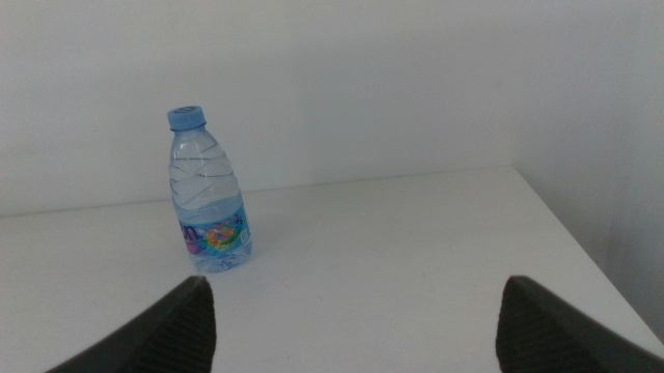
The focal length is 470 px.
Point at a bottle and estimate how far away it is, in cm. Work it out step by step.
Pixel: (209, 202)
Edge pixels: (180, 107), (228, 268)
Size in the image = sqrt((228 - 180)^2 + (268 - 107)^2) = 168 px
Real size ≈ 16.5 cm
Distance = focal length * real size / size in the image = 470 * 16.5 / 168 = 46.2 cm
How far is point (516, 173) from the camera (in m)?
0.618
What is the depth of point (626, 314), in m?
0.365
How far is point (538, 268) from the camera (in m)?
0.429
